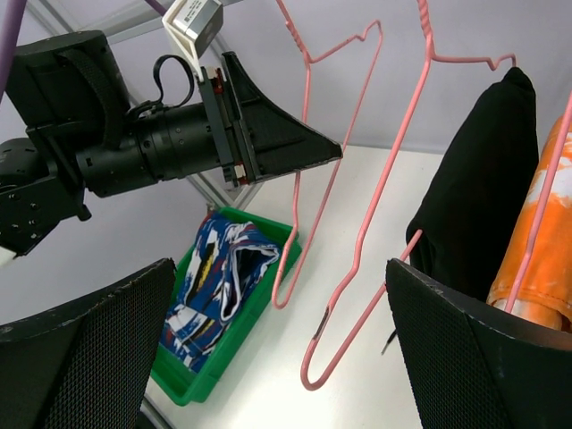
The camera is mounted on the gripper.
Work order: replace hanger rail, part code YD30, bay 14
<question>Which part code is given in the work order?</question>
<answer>The part code is YD30.</answer>
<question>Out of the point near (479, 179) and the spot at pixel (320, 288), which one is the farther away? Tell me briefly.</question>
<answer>I think the spot at pixel (320, 288).</answer>
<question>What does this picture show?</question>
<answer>It shows a black robotic gripper beside pink wire hangers, with dark and orange fabric hanging on the right and a green tray holding a patterned blue cloth on the left.</answer>
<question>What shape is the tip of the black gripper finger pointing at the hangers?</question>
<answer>Tapered, like a wedge</answer>
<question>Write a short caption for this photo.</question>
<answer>A robot gripper reaches toward wire clothes hangers, with a tray of patterned fabric in the background.</answer>
